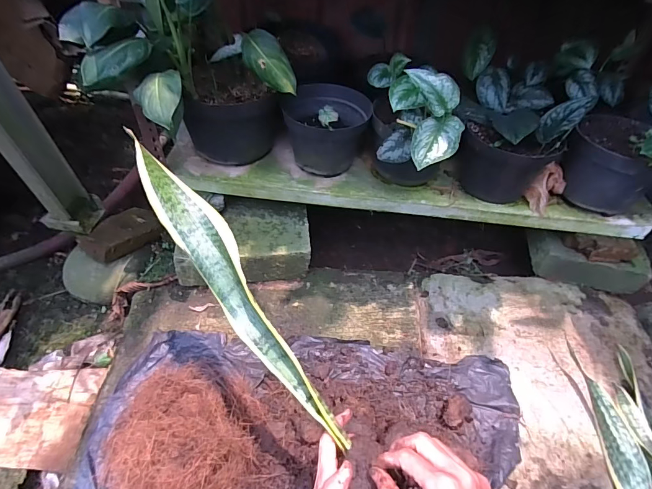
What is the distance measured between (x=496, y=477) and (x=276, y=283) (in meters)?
0.490

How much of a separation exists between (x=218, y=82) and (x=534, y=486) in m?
0.861

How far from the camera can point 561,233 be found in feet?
2.574

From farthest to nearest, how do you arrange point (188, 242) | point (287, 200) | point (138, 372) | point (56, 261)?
1. point (56, 261)
2. point (287, 200)
3. point (138, 372)
4. point (188, 242)

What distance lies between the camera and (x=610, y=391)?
2.098 feet

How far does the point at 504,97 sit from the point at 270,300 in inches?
23.89

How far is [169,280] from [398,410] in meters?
0.503

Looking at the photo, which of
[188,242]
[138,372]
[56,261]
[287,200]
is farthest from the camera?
[56,261]

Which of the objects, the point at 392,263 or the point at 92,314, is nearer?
the point at 92,314

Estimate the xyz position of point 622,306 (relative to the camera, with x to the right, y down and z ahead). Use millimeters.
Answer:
(633, 132, 800)

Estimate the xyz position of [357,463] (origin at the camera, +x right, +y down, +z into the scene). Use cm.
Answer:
(3.2, 22.2, 38.0)

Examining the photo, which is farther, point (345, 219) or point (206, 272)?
point (345, 219)

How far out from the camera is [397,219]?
1098mm

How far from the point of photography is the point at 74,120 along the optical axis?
116.3 cm

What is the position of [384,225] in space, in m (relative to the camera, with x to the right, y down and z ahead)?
(0.165, -0.054, 1.063)

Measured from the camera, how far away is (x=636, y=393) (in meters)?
0.641

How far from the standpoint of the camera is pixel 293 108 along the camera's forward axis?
2.611ft

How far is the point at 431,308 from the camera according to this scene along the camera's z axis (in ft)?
2.488

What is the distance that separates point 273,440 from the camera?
1.832ft

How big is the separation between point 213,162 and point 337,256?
1.224 feet

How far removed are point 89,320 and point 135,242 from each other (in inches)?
7.47

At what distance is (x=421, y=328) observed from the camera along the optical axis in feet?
2.378

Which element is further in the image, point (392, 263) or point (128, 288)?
point (392, 263)
